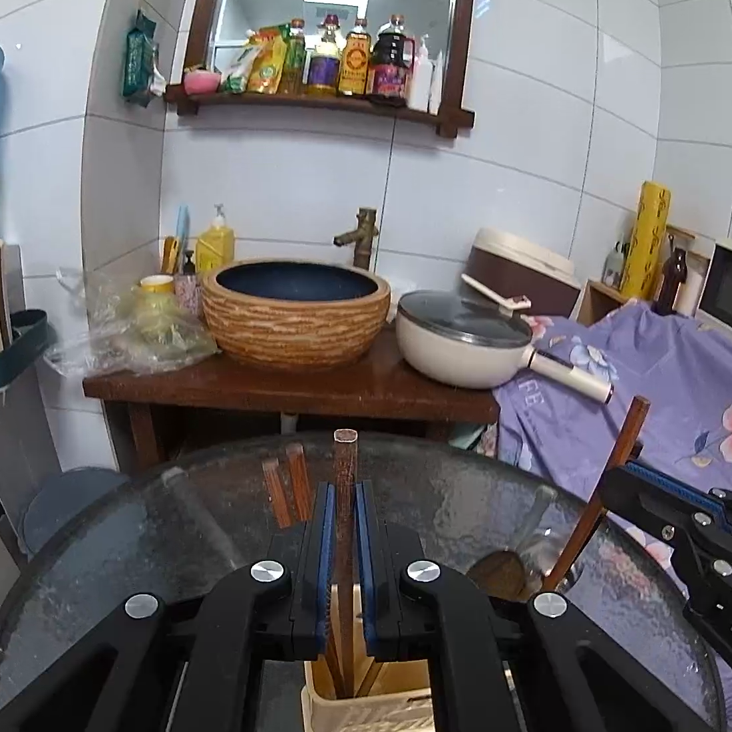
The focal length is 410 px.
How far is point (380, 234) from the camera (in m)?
1.030
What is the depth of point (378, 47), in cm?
70.4
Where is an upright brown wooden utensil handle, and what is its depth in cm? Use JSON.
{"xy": [346, 464], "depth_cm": 11.9}
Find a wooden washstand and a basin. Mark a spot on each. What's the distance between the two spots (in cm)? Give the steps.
Wooden washstand: pixel (281, 385), depth ≈ 71.4 cm
Basin: pixel (295, 311), depth ≈ 66.3 cm
Difference in the image plane ≈ 12.6 cm
Depth difference = 71.4 - 66.3 = 5.1 cm
Distance = √(difference in the image plane² + depth difference²) = √(12.6² + 5.1²) = 13.6 cm
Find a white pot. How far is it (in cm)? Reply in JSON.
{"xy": [464, 345], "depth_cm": 70.0}
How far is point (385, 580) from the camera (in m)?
0.076
